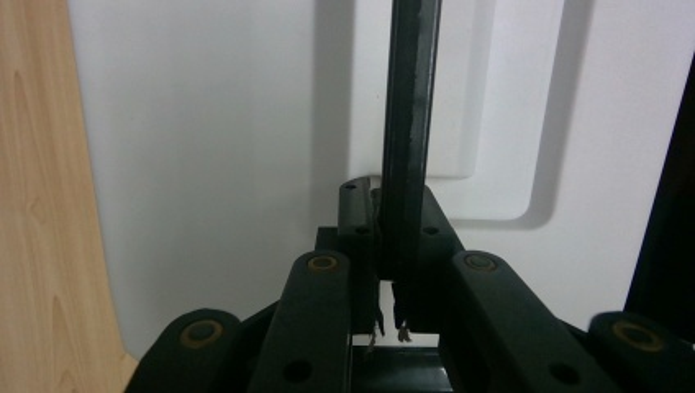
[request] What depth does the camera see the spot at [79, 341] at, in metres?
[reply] 0.306 metres
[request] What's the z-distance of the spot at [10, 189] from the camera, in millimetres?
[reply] 274 millimetres
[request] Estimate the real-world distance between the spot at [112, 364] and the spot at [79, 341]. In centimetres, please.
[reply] 3.4 centimetres
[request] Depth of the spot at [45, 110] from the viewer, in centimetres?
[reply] 26.0 centimetres
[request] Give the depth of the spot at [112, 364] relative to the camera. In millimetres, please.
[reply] 310 millimetres
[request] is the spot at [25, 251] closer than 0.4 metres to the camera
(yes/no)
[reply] Yes
